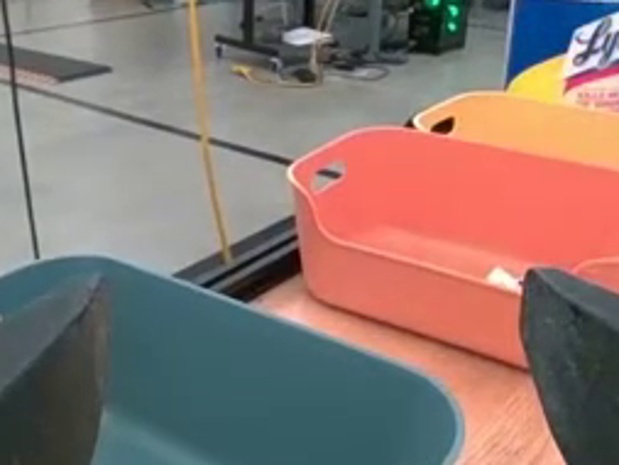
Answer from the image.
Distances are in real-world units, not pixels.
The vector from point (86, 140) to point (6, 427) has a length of 287.5 cm.
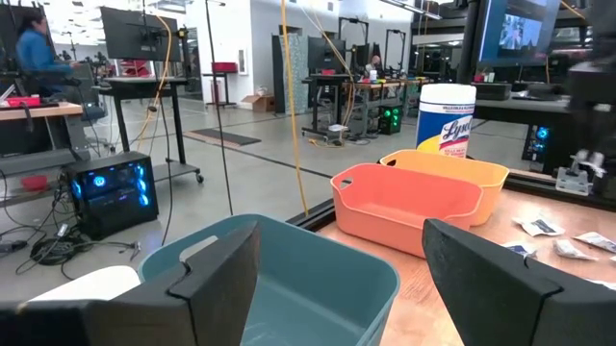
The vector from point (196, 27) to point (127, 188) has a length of 356.2 cm.
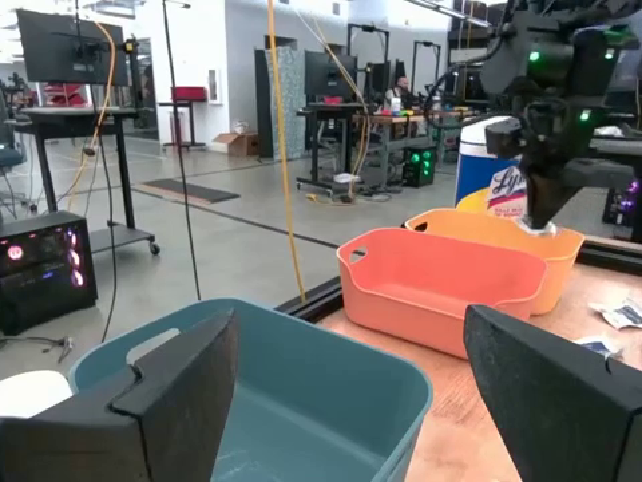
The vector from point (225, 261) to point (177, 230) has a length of 69.7 cm.
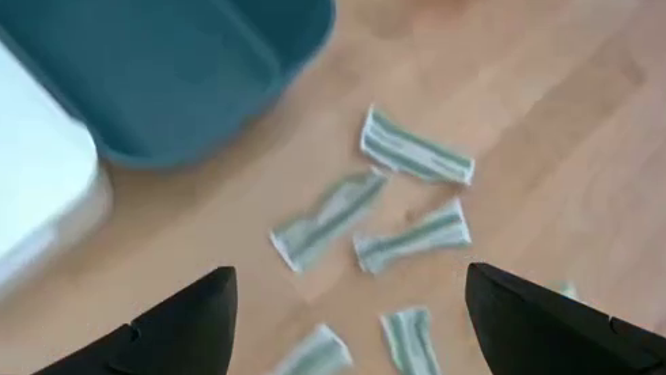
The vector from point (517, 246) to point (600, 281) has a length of 7.3 cm.
